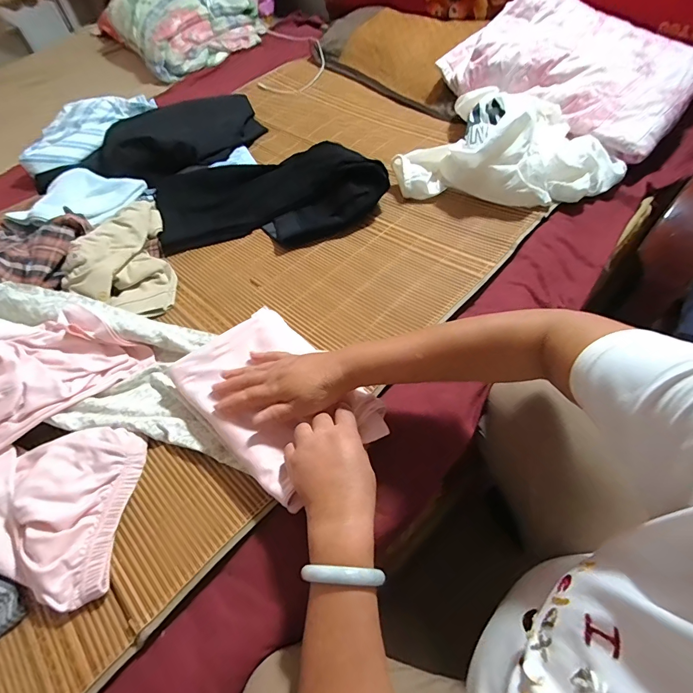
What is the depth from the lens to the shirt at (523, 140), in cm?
73.1
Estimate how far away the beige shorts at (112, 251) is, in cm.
70.3
